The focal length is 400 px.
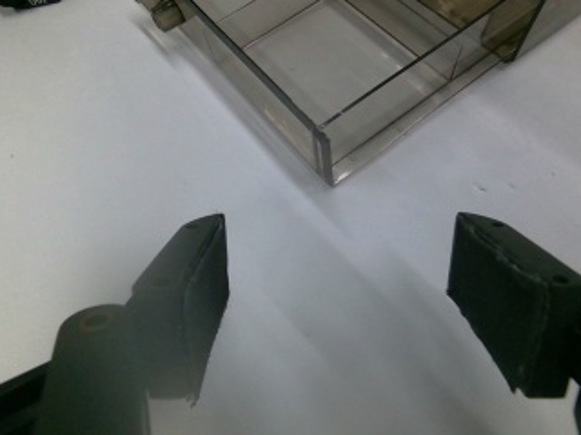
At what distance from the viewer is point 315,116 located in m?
0.16

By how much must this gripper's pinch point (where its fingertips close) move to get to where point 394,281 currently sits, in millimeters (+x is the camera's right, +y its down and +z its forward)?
(21, 15, 15)

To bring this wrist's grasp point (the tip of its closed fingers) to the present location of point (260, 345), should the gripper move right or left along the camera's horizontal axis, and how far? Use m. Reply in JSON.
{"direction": "left", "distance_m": 0.022}

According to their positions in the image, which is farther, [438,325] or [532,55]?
[532,55]

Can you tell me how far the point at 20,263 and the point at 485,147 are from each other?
0.17 metres

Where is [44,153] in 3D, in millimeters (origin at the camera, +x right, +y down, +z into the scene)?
(-100, -26, 163)

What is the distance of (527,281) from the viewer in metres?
0.07

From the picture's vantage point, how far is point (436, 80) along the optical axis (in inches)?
5.86

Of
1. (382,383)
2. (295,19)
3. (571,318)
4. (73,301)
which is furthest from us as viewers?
(295,19)

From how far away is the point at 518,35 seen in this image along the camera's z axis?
0.15 meters

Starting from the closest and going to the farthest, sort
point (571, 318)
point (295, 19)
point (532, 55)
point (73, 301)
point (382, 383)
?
point (571, 318) < point (382, 383) < point (73, 301) < point (532, 55) < point (295, 19)

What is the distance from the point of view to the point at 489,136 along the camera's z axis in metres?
0.14

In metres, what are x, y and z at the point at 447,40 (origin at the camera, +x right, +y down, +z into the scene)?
(0.051, -0.058, 0.126)

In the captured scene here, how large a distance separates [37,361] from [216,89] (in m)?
0.12

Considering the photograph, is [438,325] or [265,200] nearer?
[438,325]

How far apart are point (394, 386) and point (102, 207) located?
12.0 centimetres

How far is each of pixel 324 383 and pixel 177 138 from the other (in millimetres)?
107

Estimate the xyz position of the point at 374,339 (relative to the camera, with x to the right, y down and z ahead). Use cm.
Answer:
(2.6, 3.8, 12.1)

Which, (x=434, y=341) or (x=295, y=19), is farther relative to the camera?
(x=295, y=19)

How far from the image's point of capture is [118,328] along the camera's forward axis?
6.1 cm

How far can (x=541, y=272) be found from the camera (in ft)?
0.22

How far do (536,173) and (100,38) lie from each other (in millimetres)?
196

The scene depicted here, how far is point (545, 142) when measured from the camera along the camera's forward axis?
0.14 meters

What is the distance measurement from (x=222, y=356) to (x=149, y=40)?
145mm

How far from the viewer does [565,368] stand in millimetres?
67

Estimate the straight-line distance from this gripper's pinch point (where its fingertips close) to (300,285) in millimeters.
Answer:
26

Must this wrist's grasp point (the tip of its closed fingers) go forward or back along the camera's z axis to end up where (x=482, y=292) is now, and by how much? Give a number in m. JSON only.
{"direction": "back", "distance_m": 0.030}
